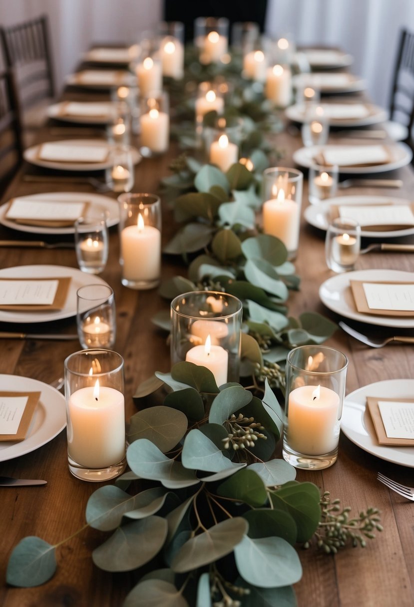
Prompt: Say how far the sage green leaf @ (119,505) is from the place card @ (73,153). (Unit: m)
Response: about 1.17 m

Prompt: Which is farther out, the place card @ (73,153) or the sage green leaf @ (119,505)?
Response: the place card

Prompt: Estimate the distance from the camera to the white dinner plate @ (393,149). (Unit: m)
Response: about 2.32 m

